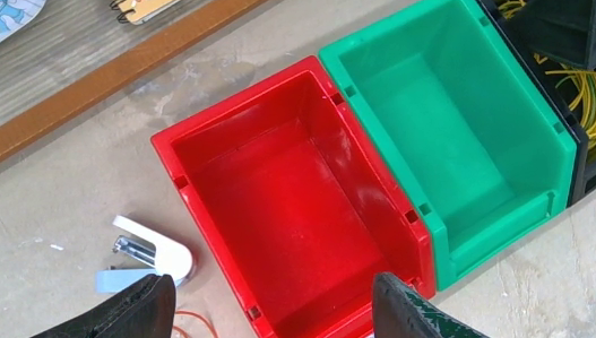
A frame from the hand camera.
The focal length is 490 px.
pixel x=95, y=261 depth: 349 millimetres.
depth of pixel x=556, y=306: 374 millimetres.
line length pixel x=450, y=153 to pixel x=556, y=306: 147 millimetres.
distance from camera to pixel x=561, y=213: 395 millimetres.
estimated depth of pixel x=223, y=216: 366 millimetres.
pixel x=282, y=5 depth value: 421 millimetres.
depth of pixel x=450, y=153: 397 millimetres.
